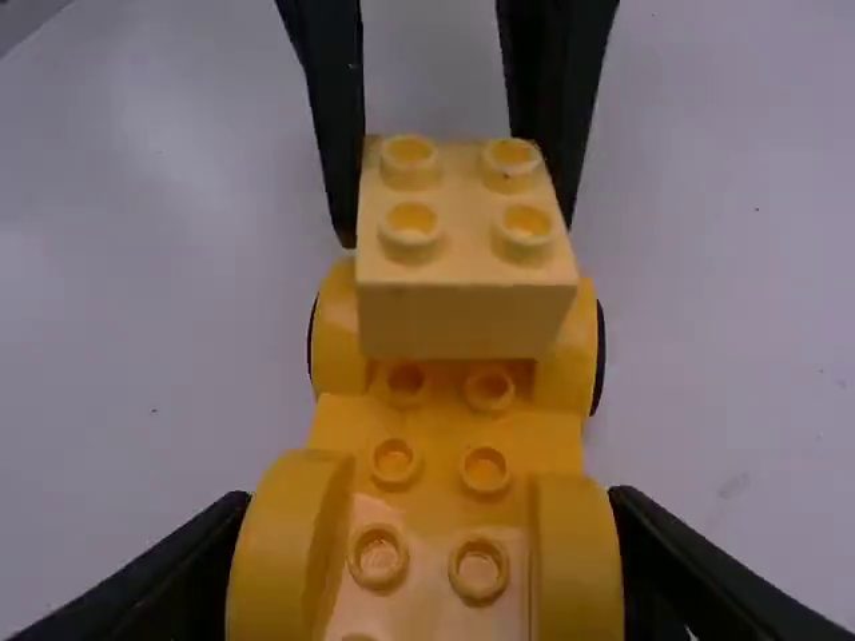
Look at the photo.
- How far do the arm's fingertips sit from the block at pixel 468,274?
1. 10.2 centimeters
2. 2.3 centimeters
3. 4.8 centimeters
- 3.
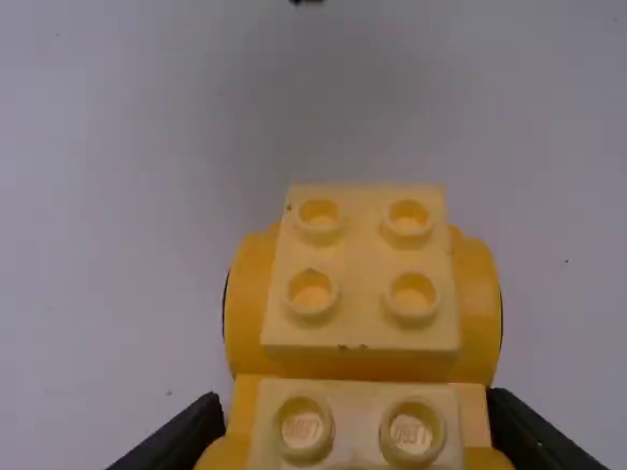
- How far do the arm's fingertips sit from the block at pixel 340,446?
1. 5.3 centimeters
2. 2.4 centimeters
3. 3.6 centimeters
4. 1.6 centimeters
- 3.
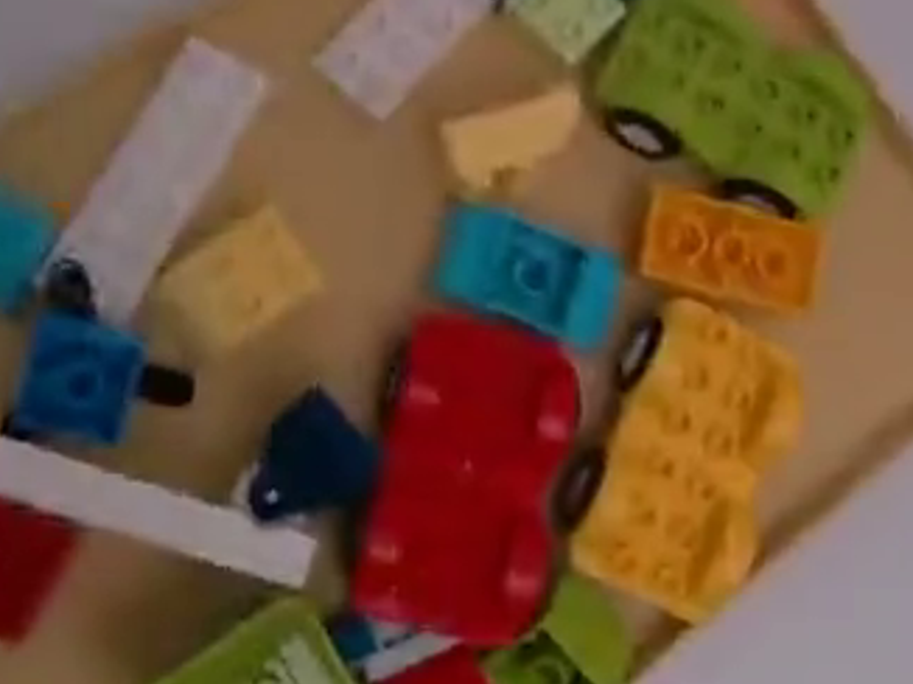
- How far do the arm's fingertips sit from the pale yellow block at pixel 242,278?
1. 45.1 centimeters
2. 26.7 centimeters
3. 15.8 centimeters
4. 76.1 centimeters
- 2.
